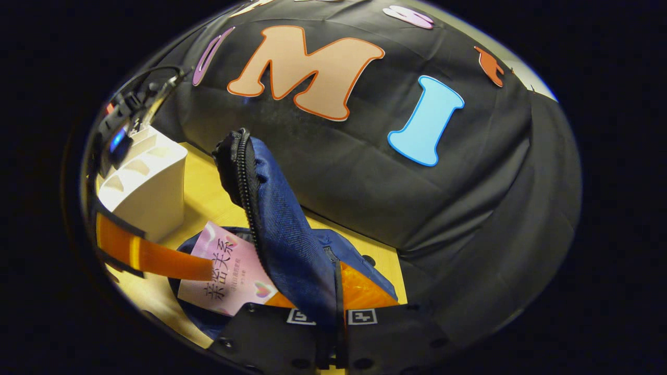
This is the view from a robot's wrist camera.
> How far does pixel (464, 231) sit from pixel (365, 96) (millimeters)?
680 mm
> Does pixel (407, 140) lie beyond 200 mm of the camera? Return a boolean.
True
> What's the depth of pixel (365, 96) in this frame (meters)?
0.364 m
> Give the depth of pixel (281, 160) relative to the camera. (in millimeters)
471 mm
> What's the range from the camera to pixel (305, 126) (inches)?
16.3 in
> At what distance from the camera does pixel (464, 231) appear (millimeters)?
521 mm
